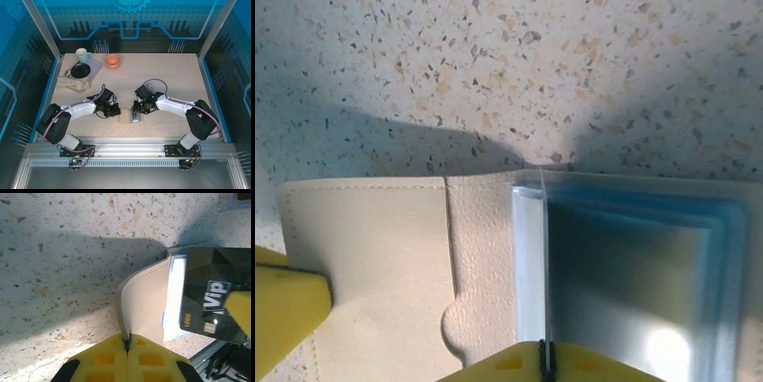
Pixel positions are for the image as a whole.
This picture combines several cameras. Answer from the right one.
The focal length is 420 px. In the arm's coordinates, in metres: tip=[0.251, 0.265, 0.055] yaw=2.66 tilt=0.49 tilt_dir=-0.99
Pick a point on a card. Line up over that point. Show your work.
Card: pixel (543, 270)
Where the gripper would land: (595, 307)
Offset right in the picture ≈ -0.016 m
Offset up in the picture ≈ 0.009 m
Picture right, in the arm's axes = (cos(yaw), sin(yaw)) = (cos(2.66), sin(2.66)) = (-0.886, 0.463)
Picture up, in the arm's axes = (-sin(yaw), cos(yaw)) = (-0.463, -0.886)
Move = offset right · picture right + offset up · picture up = -0.016 · (-0.886, 0.463) + 0.009 · (-0.463, -0.886) = (0.010, -0.015) m
Target = tip + move = (0.251, 0.265) + (0.010, -0.015) = (0.261, 0.250) m
Distance to move = √(0.010² + (-0.015)²) = 0.018 m
Already lined up (within 0.02 m)? 0.018 < 0.02, so yes
